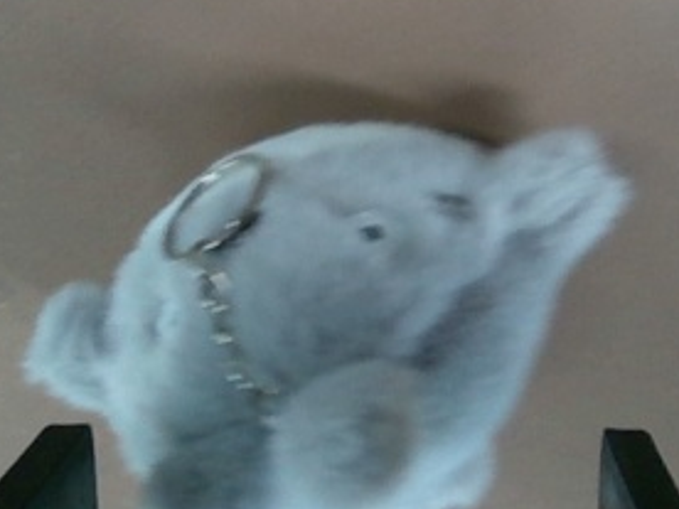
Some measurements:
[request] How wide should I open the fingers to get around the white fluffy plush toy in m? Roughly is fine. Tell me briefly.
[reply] About 0.11m across.
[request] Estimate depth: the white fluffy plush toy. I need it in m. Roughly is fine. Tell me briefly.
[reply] Looks like 0.17m.
